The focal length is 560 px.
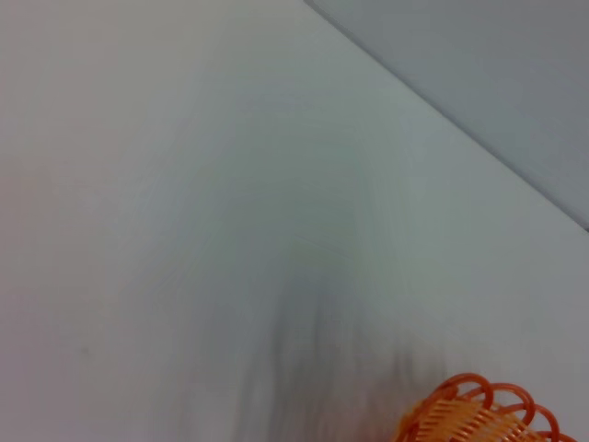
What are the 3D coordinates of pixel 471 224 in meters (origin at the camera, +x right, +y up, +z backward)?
(0.120, 0.000, -0.369)

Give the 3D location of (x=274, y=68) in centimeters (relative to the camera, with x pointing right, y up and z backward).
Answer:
(-0.7, 7.9, -28.8)

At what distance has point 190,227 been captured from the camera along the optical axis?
223 millimetres

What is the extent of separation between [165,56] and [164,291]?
103mm

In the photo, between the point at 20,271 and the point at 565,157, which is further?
the point at 565,157

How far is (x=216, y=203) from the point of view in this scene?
0.773 feet

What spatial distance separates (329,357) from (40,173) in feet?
0.461

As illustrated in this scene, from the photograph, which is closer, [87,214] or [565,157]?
[87,214]

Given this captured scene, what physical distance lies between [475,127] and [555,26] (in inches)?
3.60

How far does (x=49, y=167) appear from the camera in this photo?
0.193 m

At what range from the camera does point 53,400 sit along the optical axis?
0.171 m

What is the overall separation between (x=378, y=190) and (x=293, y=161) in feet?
0.208

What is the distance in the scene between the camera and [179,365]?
201 mm

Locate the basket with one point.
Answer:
(478, 415)

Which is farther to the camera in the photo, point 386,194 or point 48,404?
point 386,194

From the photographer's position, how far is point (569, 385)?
38.7cm

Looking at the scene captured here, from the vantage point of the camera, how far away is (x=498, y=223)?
394 millimetres

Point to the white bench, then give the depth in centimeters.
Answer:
(183, 230), 22.1 centimeters

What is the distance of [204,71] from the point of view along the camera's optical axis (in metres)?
0.255
